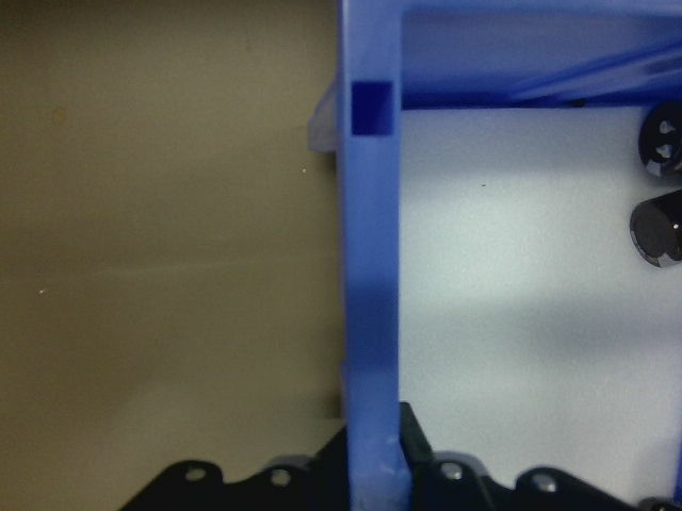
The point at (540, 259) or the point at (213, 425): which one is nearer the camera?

point at (540, 259)

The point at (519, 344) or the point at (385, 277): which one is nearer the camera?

point at (385, 277)

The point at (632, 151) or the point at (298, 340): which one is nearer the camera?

point at (632, 151)

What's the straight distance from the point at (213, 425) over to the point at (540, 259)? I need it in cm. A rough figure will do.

19

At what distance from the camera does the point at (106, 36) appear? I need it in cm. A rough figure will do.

22

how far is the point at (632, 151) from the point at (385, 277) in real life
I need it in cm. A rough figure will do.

17

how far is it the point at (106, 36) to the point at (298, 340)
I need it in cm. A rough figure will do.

17

